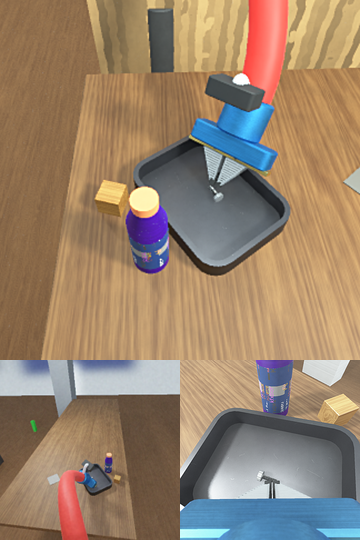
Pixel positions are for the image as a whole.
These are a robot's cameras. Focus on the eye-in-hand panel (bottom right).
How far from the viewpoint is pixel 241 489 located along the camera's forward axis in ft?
0.479

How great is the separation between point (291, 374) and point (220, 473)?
6.50 inches

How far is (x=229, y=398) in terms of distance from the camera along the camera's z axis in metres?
0.237

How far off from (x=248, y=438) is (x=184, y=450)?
10.7cm

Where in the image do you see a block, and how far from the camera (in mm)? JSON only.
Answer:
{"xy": [337, 410], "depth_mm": 157}

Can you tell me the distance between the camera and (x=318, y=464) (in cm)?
15.5

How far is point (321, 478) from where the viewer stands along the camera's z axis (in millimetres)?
146

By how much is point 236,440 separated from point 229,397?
118 millimetres

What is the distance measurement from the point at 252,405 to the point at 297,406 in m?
0.089

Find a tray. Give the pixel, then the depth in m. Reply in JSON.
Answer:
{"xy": [273, 451], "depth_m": 0.168}

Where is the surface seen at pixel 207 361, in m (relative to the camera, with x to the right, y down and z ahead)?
(-0.178, -0.253, 0.316)

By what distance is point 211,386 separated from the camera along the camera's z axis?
259 millimetres

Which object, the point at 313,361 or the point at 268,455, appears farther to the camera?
the point at 313,361

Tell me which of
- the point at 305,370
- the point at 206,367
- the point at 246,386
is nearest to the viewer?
the point at 246,386

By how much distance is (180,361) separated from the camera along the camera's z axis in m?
0.326

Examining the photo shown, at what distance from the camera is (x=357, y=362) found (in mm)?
1494

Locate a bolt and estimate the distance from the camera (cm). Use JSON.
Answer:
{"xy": [262, 476], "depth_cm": 14.2}

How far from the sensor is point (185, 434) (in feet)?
0.651

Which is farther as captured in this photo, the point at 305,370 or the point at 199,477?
the point at 305,370

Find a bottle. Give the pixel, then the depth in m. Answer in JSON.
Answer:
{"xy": [275, 384], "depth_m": 0.144}

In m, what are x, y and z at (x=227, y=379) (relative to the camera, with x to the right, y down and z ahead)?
(-0.103, -0.173, 0.269)
